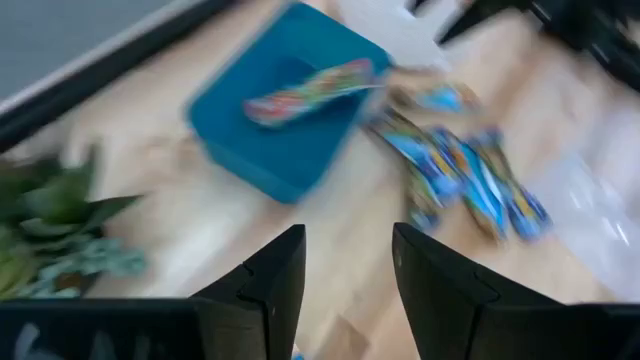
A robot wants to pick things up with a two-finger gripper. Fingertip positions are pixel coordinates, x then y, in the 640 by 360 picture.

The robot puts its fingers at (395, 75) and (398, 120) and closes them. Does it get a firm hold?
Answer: No

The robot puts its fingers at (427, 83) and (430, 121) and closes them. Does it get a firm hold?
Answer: Yes

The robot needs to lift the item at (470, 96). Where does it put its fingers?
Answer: [[433, 82], [444, 122]]

